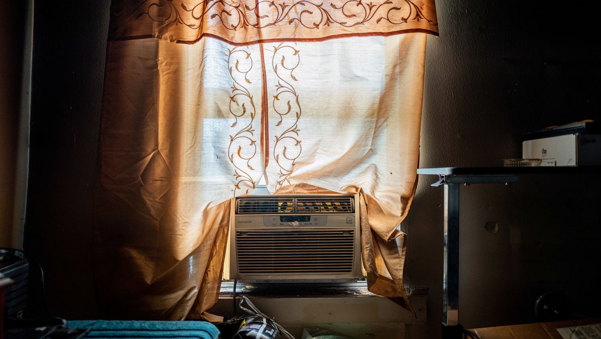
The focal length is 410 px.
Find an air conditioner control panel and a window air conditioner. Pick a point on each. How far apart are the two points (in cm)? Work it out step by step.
Air conditioner control panel: at (294, 221), depth: about 153.5 cm
Window air conditioner: at (295, 238), depth: about 153.8 cm
Difference across the image: about 6.6 cm
Depth difference = 153.8 - 153.5 = 0.3 cm
Distance = sqrt(difference across the image^2 + depth difference^2) = sqrt(6.6^2 + 0.3^2) = 6.6 cm
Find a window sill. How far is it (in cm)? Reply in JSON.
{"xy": [320, 303], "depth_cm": 158.2}
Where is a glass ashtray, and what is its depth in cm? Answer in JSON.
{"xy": [521, 162], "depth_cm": 134.0}
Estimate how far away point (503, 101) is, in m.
1.644
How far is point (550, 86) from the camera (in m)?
1.658
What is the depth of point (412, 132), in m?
1.512
